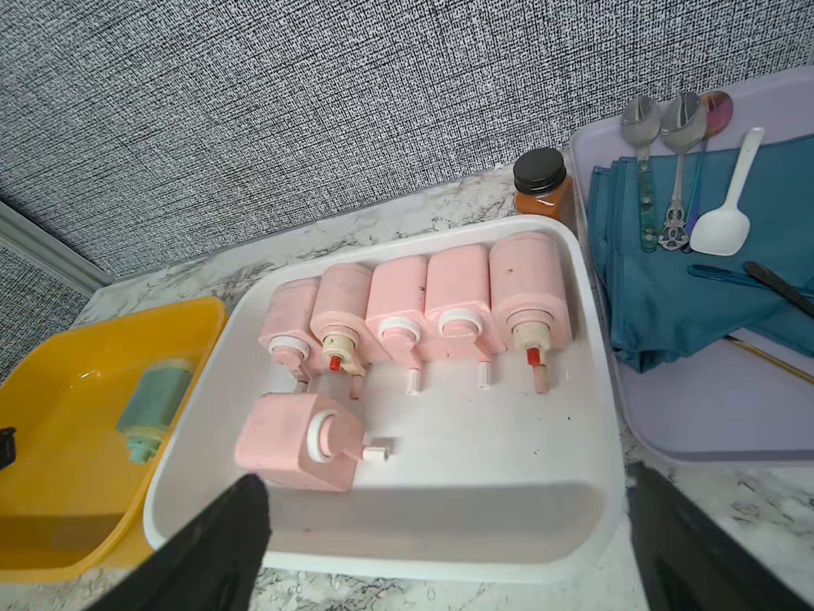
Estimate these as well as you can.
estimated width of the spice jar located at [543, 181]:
50 mm
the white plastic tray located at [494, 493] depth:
277 mm
